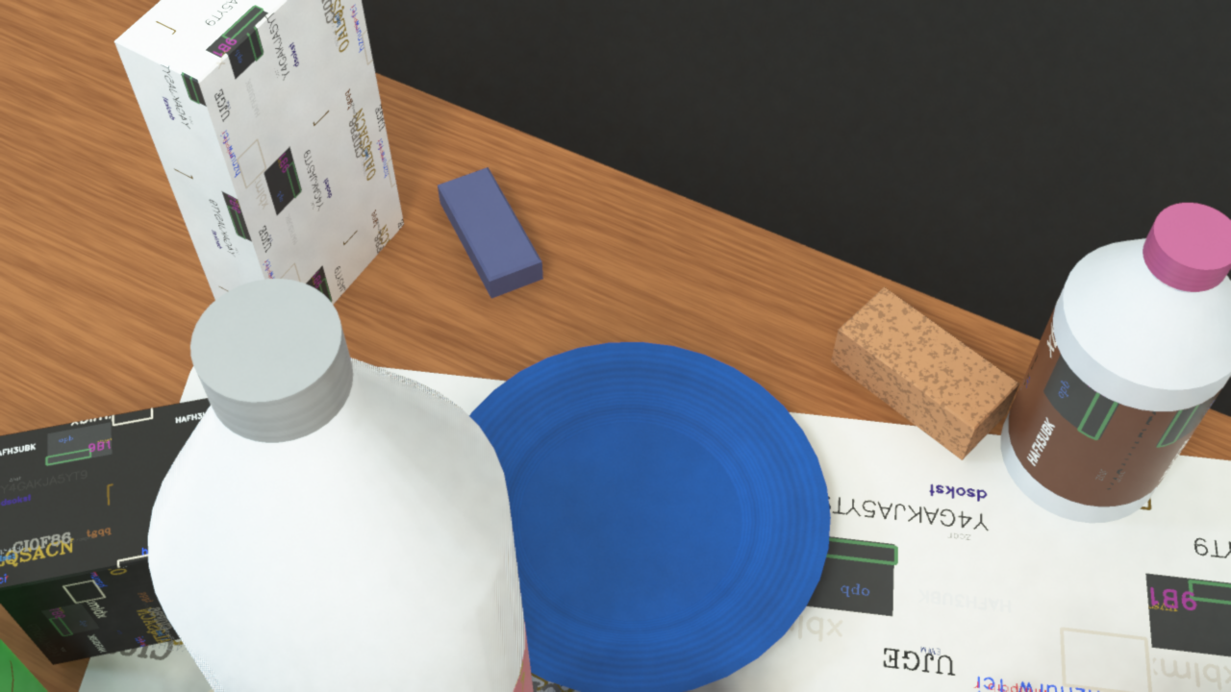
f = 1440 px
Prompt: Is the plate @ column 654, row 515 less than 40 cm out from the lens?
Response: No.

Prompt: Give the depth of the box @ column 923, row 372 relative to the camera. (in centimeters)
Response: 62.2 cm.

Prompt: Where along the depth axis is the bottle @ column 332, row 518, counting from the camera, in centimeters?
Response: About 30.9 cm from the camera.

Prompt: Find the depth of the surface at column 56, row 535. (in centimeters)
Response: I'd say 53.0 cm.

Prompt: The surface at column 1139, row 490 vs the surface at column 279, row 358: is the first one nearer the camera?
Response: No.

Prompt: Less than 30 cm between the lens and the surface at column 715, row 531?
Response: No.

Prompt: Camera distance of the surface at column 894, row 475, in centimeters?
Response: That's 62.5 cm.

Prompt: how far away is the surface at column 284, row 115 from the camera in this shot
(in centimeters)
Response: Approximately 57.2 cm.

